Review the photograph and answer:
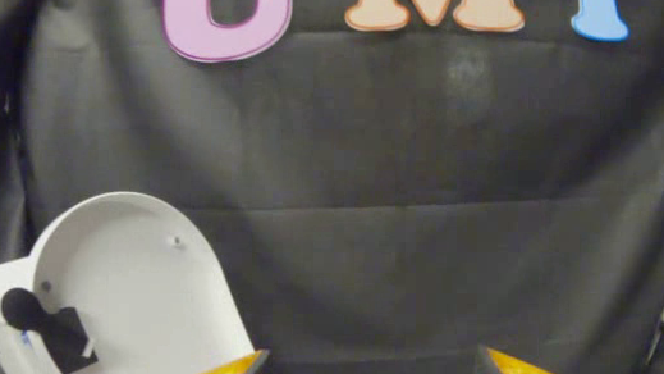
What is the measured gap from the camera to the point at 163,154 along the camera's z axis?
2.539 ft

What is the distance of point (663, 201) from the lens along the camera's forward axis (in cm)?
78.0

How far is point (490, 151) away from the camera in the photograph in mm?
768

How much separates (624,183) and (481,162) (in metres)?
0.376

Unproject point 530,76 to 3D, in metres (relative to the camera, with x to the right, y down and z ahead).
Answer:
(0.382, -0.254, 0.731)

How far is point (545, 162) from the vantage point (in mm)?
774

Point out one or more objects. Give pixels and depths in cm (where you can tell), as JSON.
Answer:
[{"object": "small black fitting", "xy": [49, 324]}, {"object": "toilet lid", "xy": [138, 290], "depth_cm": 50.1}]

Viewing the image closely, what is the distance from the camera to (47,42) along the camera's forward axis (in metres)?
0.720

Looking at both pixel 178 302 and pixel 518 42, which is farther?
pixel 518 42

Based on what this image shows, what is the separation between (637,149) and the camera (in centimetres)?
78.1

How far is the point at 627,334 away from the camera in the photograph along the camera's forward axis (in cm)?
79.8

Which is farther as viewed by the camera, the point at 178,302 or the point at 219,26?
the point at 219,26

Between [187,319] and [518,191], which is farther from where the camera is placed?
[518,191]

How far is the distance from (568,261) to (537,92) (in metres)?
0.423

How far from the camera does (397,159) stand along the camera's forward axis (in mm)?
773

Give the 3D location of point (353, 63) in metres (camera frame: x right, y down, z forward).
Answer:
(0.035, -0.257, 0.732)

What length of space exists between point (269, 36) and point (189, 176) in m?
0.335

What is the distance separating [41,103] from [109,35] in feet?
0.728
